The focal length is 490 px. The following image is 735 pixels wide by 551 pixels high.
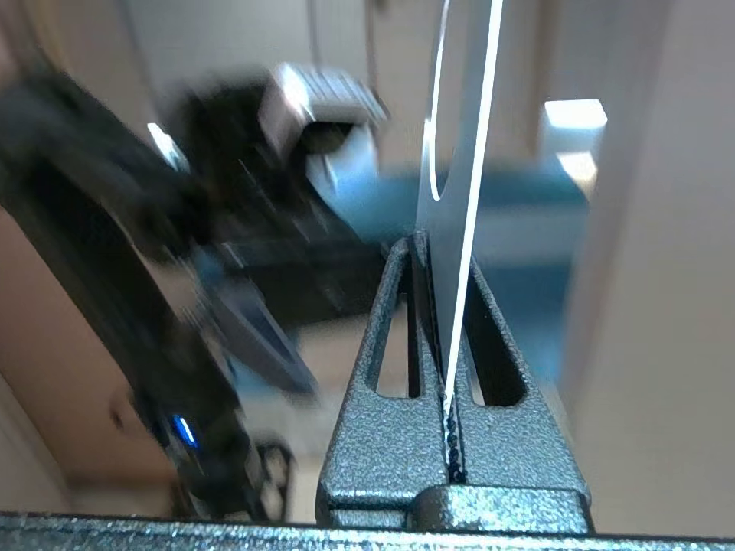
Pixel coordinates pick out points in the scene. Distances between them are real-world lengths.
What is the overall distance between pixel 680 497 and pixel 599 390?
1.142 ft

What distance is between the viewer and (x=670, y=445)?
61.3 cm

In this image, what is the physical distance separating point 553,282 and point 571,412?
75.2 centimetres

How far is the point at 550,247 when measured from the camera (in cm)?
203.8

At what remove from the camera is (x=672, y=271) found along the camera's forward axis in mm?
617

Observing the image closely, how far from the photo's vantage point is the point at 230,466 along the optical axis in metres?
0.55

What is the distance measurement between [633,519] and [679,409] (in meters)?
0.25

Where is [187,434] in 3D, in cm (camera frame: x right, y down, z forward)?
(-17.7, 15.6, 49.2)

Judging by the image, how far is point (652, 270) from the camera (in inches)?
26.95

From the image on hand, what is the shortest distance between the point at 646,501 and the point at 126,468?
112.3cm

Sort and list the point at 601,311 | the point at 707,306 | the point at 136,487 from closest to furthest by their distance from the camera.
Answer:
the point at 707,306, the point at 601,311, the point at 136,487

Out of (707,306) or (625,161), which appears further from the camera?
(625,161)

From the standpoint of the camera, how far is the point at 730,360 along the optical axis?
483mm

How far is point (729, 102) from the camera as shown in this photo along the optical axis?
49.1 cm

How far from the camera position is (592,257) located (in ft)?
3.26

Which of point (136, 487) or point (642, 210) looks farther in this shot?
point (136, 487)

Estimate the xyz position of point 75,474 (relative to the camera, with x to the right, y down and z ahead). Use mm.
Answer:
(-696, 476, 1194)

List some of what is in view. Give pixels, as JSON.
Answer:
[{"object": "card", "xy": [459, 115]}]
